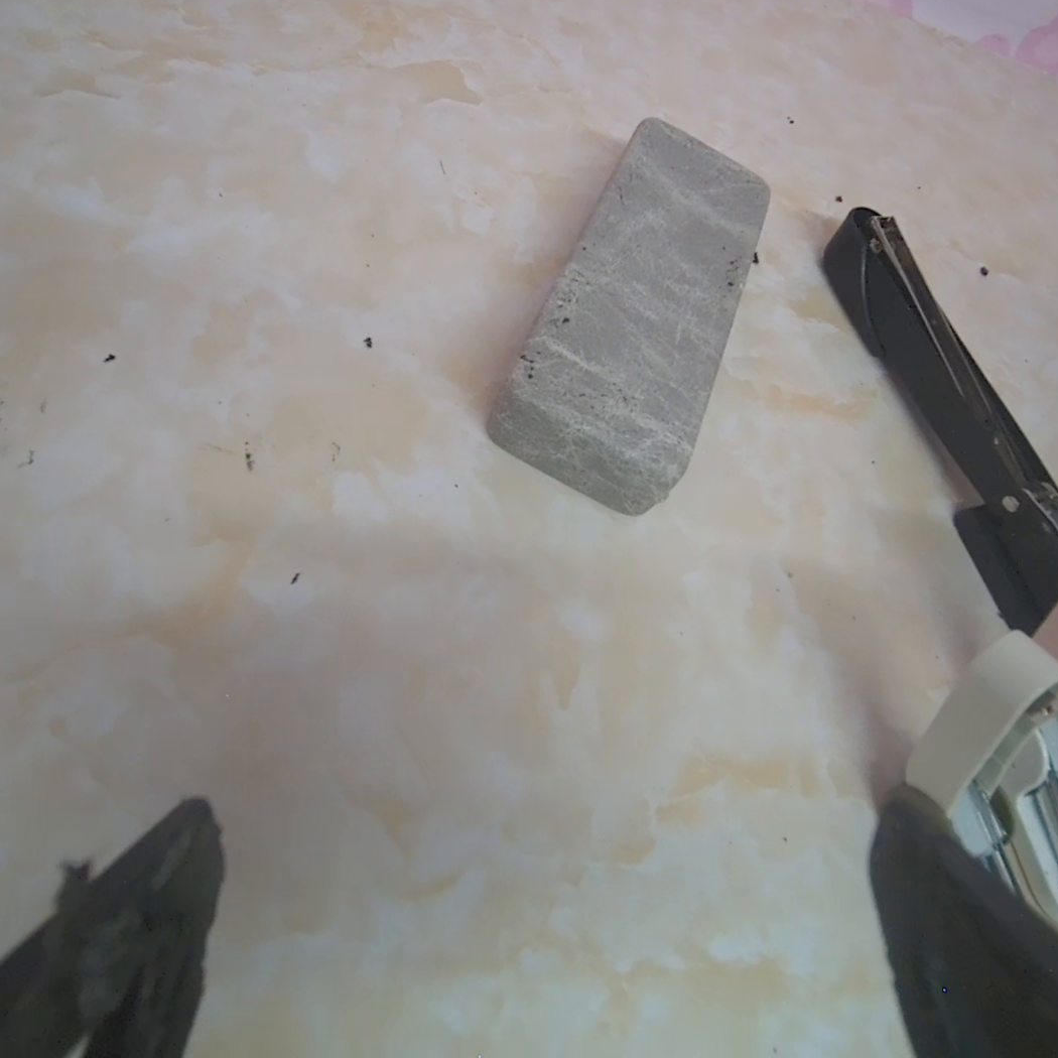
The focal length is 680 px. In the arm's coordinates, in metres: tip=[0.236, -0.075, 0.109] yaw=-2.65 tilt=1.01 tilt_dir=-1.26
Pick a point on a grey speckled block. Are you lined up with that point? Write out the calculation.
Grey speckled block: at (634, 321)
Where the gripper would land, going straight down: (425, 856)
Offset right in the image ~ 0.057 m
Offset up in the image ~ 0.152 m
Image right, in the arm's axes = (cos(yaw), sin(yaw)) = (cos(-2.65), sin(-2.65)) = (-0.882, -0.472)
Image up, in the arm's axes = (-sin(yaw), cos(yaw)) = (0.472, -0.882)
Move = offset right * image right + offset up * image up = 0.057 * (-0.882, -0.472) + 0.152 * (0.472, -0.882) = (0.021, -0.161) m
Target = tip + move = (0.236, -0.075) + (0.021, -0.161) = (0.257, -0.236) m
Length of the move = sqrt(0.021**2 + (-0.161)**2) = 0.162 m
Lined up (within 0.02 m)? 0.162 >= 0.02, so no
